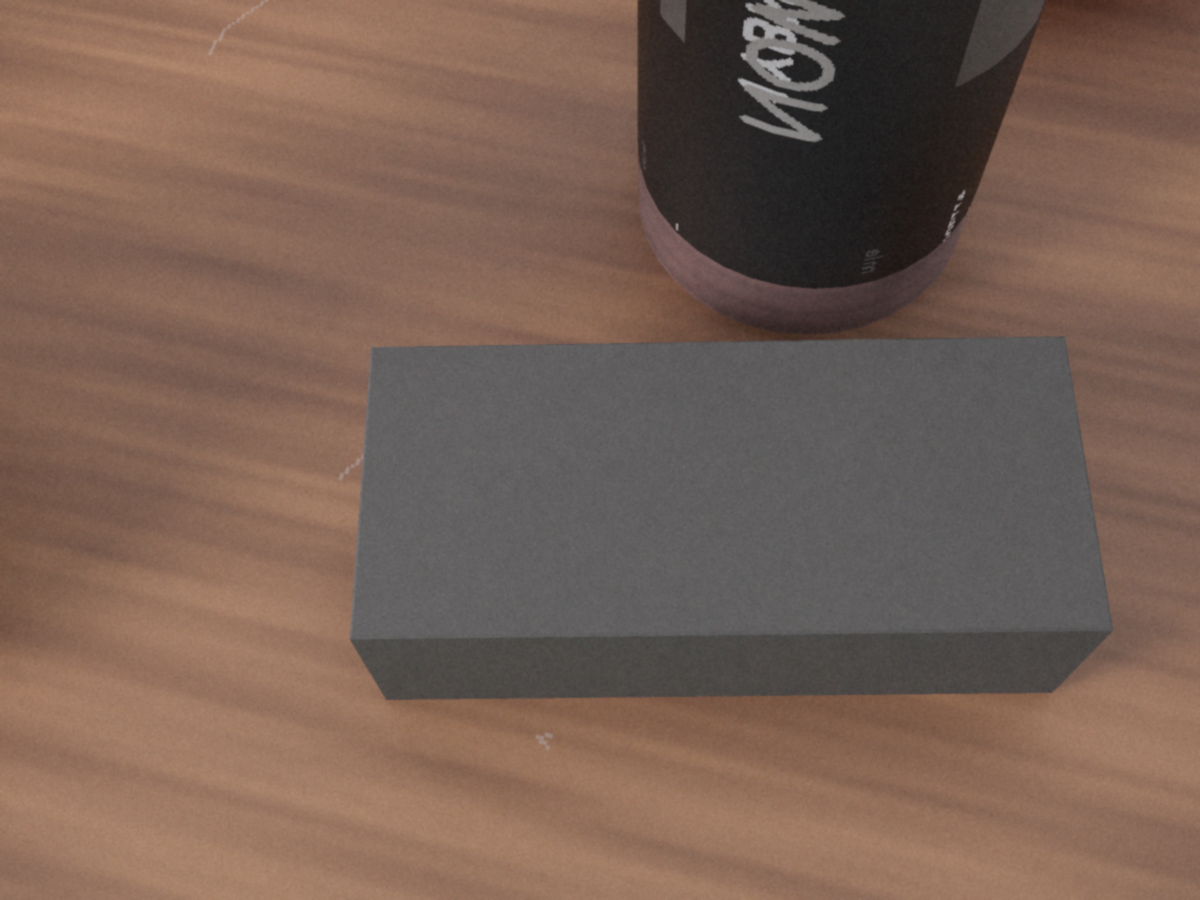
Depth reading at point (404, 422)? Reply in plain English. The estimated depth of point (404, 422) from the camera is 20.1 centimeters.
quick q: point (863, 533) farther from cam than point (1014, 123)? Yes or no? No.
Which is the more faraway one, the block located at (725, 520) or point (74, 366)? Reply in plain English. Of the block located at (725, 520) and point (74, 366), the camera is farther from point (74, 366).
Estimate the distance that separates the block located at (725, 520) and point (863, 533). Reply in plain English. Point (863, 533) lies at a distance from the block located at (725, 520) of about 1.9 centimeters.
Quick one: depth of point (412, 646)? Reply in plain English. The z-distance from the camera to point (412, 646) is 19.1 centimeters.
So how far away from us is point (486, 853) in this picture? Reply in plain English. The camera's distance to point (486, 853) comes out to 20.6 centimeters.
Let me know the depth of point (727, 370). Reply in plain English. Along the camera's viewing axis, point (727, 370) is 20.3 centimeters out.
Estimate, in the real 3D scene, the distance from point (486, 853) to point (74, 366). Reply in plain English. The vector from point (486, 853) to point (74, 366) has a length of 10.9 centimeters.
